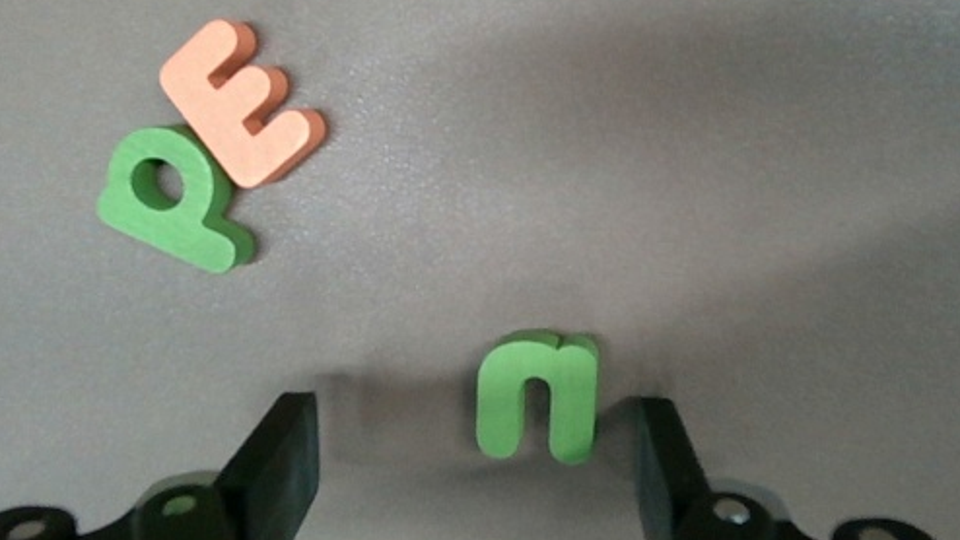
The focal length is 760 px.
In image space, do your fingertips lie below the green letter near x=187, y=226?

Yes.

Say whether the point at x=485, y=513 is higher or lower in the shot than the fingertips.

The point at x=485, y=513 is lower in the shot.

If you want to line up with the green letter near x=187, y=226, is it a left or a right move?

That's left.

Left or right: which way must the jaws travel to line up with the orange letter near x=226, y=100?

Left, judging by the image.

